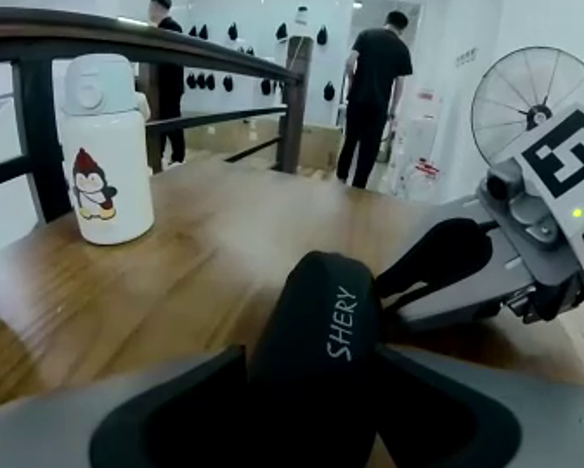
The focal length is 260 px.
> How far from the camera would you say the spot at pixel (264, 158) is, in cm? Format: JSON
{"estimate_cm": 244}
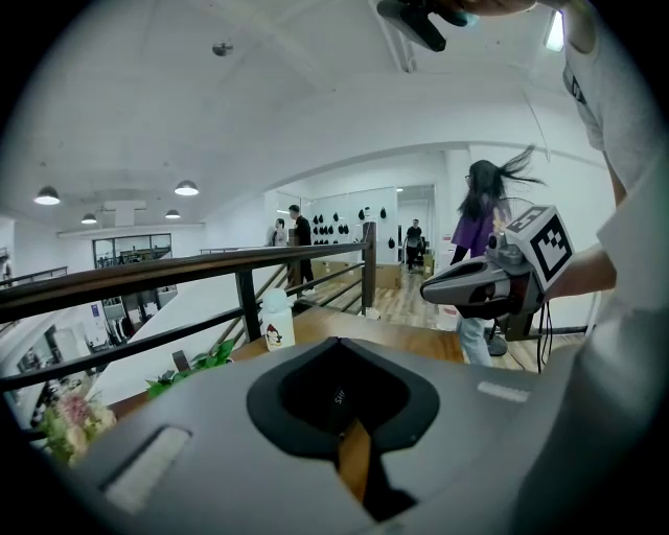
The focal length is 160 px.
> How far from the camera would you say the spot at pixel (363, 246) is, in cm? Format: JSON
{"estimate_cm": 166}
